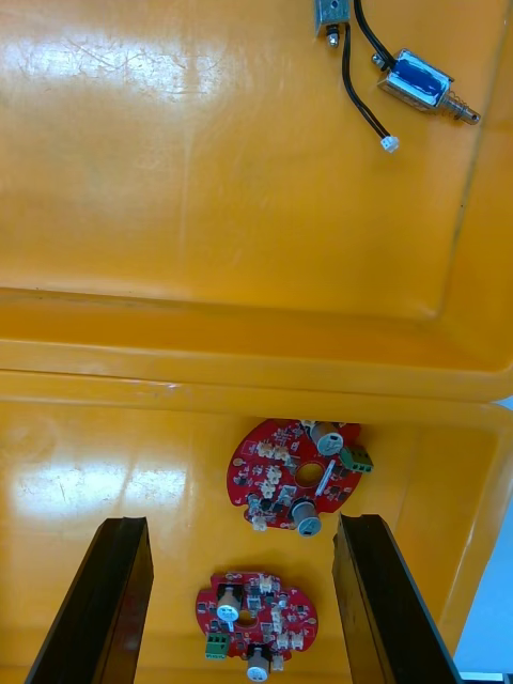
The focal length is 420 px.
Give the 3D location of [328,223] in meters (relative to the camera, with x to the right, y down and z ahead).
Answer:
(0.045, -0.059, 0.230)

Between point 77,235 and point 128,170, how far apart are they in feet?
0.148

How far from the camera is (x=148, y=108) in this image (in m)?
0.210

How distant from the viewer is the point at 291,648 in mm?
308

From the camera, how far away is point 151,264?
234mm

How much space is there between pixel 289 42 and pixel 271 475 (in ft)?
0.783

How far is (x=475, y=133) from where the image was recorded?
0.217 m

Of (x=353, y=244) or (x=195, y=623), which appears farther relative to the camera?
(x=195, y=623)

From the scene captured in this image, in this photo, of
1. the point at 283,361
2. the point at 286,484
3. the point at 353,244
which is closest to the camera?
the point at 283,361

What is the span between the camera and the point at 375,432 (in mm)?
271

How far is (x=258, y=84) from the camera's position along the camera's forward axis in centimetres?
20.8

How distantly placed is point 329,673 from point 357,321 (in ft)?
0.985

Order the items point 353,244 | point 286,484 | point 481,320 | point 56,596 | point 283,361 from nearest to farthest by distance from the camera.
point 283,361 < point 481,320 < point 353,244 < point 286,484 < point 56,596

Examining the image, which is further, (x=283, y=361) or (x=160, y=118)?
(x=160, y=118)

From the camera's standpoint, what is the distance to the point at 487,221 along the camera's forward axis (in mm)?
211

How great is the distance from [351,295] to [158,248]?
112mm

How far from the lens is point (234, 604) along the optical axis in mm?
288

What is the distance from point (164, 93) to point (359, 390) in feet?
0.569

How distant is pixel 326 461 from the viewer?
0.887 feet

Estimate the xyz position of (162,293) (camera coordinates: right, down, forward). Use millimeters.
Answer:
(-47, -22, 239)

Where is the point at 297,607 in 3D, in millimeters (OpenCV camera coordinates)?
(37, 199, 299)

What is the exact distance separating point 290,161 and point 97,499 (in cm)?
24.4

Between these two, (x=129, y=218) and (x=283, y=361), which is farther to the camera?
(x=129, y=218)
